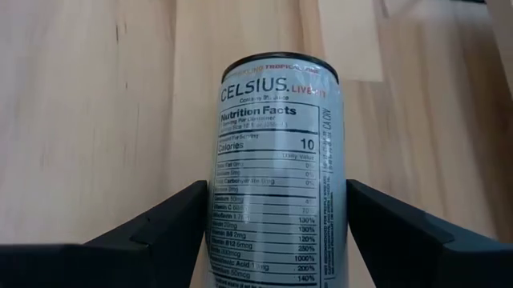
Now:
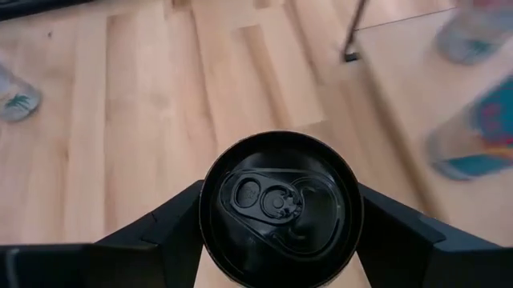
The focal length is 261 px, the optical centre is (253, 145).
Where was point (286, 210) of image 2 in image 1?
moved
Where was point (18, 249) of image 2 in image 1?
on the gripper
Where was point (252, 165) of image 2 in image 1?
moved
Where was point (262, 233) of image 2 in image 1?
moved
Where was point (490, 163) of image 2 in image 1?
out of view
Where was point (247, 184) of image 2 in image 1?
moved
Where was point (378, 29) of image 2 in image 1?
out of view
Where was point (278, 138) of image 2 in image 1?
moved
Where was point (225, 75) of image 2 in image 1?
out of view
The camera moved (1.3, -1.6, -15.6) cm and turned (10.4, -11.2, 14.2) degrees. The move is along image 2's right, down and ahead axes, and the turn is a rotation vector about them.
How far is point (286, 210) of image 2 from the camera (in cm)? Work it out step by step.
Same point in image 1: it moved, so can't triangulate
Estimated depth ≈ 8.7 cm
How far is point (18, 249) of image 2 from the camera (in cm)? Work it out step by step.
Same point in image 1: it moves with the camera, so can't triangulate
Estimated depth ≈ 3.5 cm
